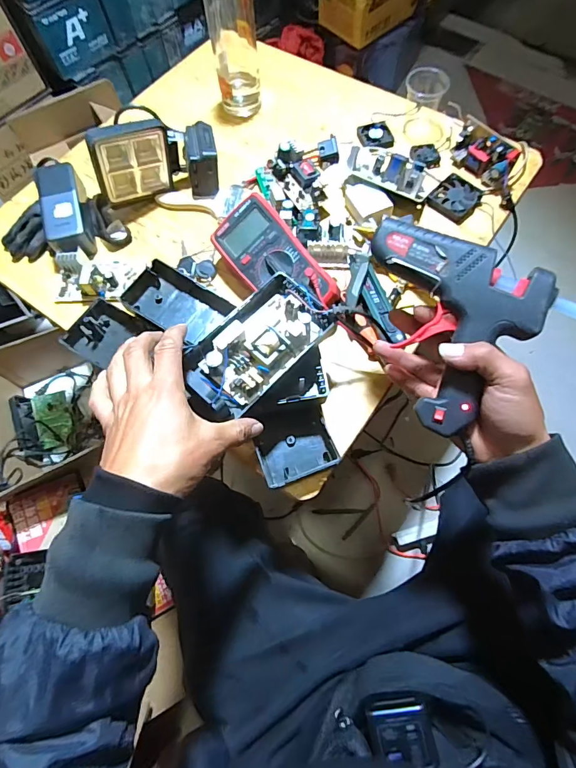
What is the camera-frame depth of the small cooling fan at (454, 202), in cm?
59.9
